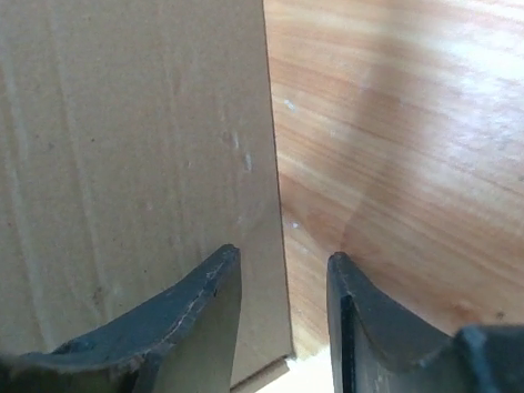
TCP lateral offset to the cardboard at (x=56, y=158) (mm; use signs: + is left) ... 59
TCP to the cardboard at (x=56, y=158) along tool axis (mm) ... 6
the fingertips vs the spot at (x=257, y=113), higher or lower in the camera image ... lower
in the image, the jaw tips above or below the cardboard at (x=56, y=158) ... below
